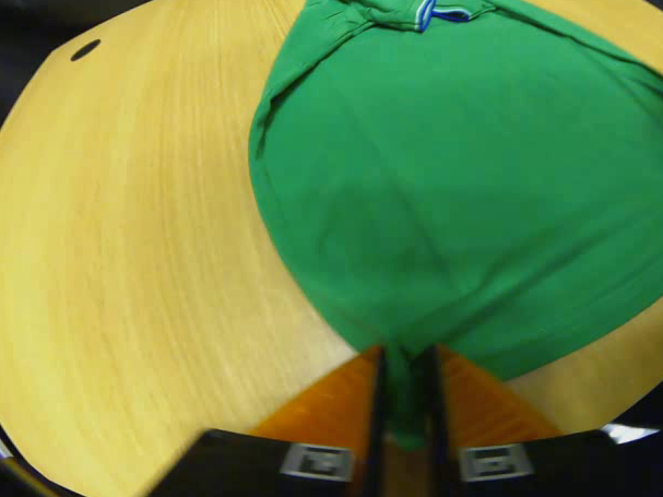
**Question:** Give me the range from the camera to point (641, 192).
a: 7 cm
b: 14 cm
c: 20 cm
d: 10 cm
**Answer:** b: 14 cm

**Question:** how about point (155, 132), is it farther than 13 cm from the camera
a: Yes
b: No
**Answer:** a: Yes

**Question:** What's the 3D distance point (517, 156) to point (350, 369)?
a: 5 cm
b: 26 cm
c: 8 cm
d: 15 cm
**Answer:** d: 15 cm

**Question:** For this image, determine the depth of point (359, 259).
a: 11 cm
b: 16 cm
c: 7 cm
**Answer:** b: 16 cm

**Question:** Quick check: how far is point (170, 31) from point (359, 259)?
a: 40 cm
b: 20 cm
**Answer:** a: 40 cm

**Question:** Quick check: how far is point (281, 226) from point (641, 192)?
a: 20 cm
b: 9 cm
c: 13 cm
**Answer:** a: 20 cm

